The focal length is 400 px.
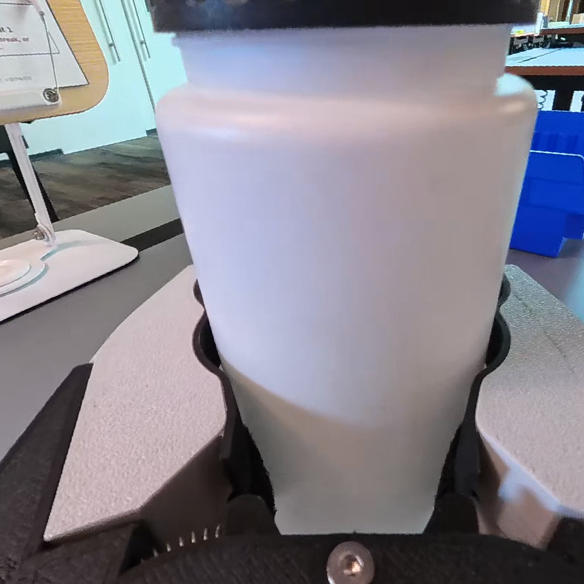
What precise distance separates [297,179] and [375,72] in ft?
0.055

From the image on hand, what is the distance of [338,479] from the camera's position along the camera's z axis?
0.090 meters

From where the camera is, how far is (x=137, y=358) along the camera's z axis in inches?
3.67

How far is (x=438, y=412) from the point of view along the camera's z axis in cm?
8.2

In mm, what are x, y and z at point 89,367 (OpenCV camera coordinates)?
(-41, 16, 92)

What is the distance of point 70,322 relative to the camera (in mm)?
374

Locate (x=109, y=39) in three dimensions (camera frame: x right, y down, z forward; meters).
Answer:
(-1.791, -2.571, 4.452)

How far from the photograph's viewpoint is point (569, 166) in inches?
11.88

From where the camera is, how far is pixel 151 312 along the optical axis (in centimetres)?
10.8

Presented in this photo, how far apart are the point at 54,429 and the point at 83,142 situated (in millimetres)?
5155

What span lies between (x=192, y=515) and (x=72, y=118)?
5151 mm

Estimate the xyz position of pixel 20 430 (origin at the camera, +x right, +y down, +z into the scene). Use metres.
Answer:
(-0.160, 0.084, 0.274)

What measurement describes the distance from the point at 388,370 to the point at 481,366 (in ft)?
0.101

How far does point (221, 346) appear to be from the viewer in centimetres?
9.0

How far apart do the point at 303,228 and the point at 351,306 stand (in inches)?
0.61

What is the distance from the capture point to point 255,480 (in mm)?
98

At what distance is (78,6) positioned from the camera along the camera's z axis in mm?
431
